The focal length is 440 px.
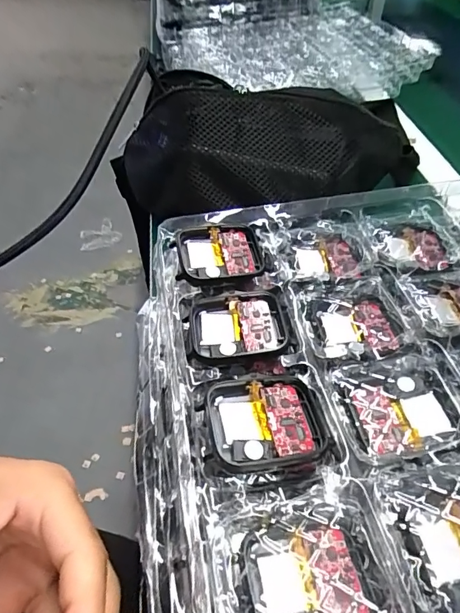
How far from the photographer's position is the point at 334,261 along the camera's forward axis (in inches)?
9.95

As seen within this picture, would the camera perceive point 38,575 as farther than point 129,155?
No

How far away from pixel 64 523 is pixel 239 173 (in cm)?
29.1

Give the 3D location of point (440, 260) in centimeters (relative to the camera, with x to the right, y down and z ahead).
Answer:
(11.7, -2.6, 24.6)

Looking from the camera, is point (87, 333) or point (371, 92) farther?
point (87, 333)

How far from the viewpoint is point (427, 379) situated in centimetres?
19.3

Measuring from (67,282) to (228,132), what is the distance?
1.098m

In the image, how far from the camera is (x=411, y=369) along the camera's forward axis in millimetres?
196

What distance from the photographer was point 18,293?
1.318m

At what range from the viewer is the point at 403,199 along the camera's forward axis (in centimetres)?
27.4

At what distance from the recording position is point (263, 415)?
0.176 meters

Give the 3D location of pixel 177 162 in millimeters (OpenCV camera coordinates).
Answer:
(-46, -126, 387)

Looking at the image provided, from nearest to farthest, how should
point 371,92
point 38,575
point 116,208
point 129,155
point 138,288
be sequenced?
point 38,575 < point 129,155 < point 371,92 < point 138,288 < point 116,208

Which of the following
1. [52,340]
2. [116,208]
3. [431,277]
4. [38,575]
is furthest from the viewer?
[116,208]

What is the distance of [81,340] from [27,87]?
1.671m

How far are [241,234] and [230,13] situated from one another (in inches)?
24.77

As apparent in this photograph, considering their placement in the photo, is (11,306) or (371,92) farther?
(11,306)

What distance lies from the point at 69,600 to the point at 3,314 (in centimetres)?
124.0

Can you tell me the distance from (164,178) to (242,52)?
0.337 meters

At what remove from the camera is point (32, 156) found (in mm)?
1761

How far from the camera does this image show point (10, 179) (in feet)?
5.783

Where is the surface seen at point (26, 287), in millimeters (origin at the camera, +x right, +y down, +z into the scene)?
(-615, -58, 1341)

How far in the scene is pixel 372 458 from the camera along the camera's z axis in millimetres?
169
